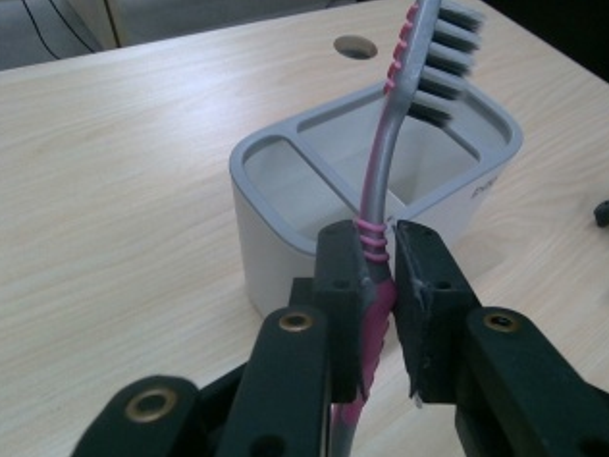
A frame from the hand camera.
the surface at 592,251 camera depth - 316 mm
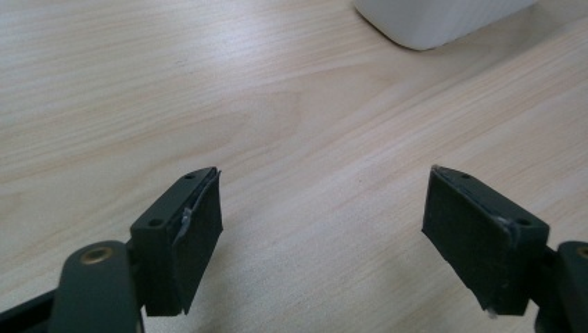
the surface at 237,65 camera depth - 164 mm
